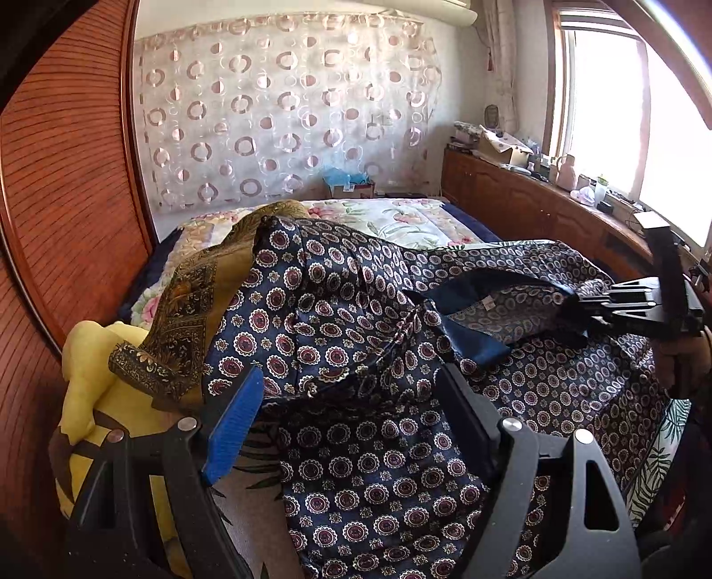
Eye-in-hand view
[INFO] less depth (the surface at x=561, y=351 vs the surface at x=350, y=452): the surface at x=350, y=452
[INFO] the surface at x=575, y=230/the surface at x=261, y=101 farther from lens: the surface at x=261, y=101
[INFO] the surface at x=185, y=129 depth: 1.350 meters
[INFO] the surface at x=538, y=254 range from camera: 0.377 meters
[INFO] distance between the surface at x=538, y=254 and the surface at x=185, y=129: 2.034 meters
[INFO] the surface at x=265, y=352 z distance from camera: 0.154 meters
